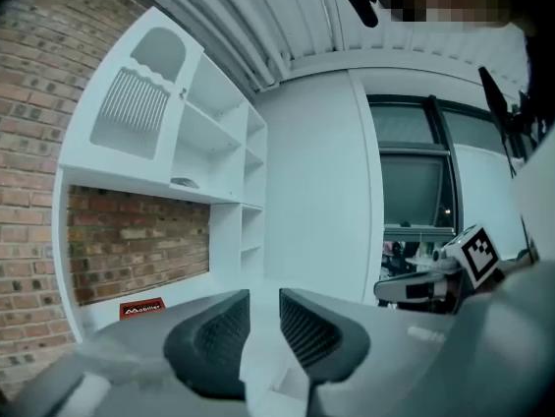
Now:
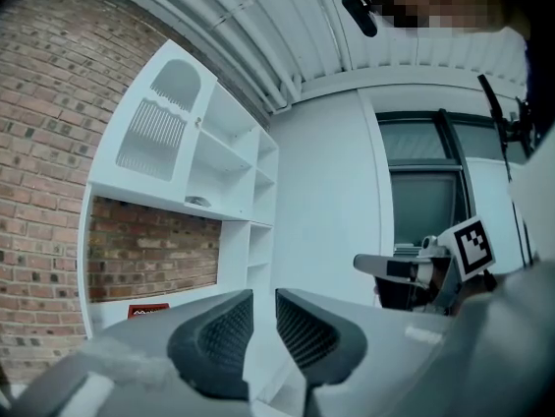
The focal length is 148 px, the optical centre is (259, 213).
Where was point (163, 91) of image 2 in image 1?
[144, 60]
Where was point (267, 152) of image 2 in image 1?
[256, 130]
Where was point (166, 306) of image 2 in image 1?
[159, 301]
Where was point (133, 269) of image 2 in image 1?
[119, 264]
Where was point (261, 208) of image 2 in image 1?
[252, 190]
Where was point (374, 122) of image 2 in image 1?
[365, 104]
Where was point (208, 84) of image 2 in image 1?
[194, 53]
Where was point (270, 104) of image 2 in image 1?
[257, 82]
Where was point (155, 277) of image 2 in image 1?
[144, 270]
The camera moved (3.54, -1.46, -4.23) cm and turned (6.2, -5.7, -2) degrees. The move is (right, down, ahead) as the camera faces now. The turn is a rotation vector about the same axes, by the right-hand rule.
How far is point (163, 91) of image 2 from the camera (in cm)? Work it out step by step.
In image 1: (144, 60)
Lens distortion: too large to triangulate
Depth ≈ 38.7 cm
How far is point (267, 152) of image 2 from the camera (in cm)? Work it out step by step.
In image 1: (256, 130)
Lens distortion: small
Corrected for the turn = (256, 130) rotated by (-6.2, 5.7, 2) degrees = (273, 150)
Shift in x = 273 − 267 = 6 px, too small to triangulate
Depth ≈ 117.1 cm
